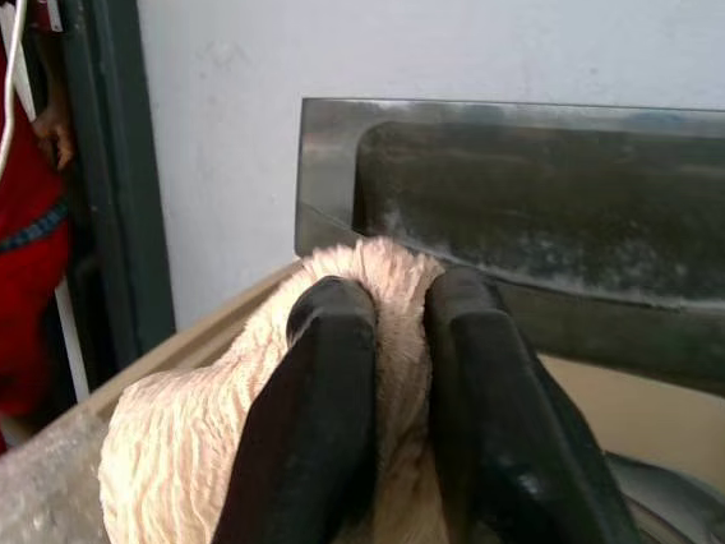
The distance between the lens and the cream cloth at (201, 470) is nine centimetres.
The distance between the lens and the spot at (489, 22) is forty-eight centimetres.
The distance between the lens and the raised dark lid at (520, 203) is thirty-four centimetres.
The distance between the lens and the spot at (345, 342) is seven centimetres.
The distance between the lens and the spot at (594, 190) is thirty-two centimetres.
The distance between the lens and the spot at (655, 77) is forty-four centimetres.
